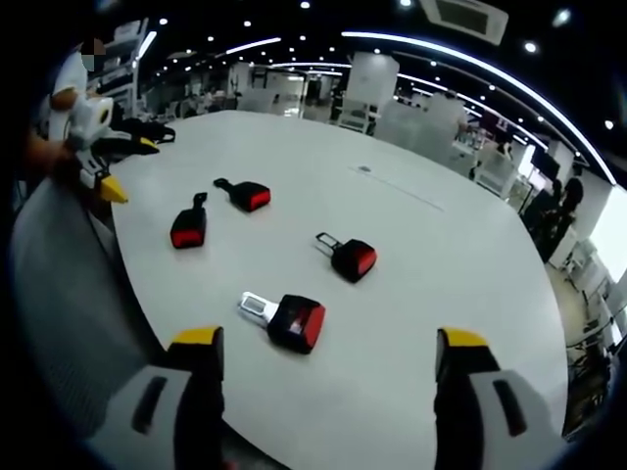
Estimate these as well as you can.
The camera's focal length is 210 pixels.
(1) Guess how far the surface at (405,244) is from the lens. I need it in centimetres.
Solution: 33.2cm.
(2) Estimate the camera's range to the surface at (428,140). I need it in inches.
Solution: 35.7in.
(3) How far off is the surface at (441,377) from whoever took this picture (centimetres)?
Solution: 7.0cm.
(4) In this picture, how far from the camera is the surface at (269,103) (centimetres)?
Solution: 136.7cm.
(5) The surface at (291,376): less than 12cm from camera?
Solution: No.
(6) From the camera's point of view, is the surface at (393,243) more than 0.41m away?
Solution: No.
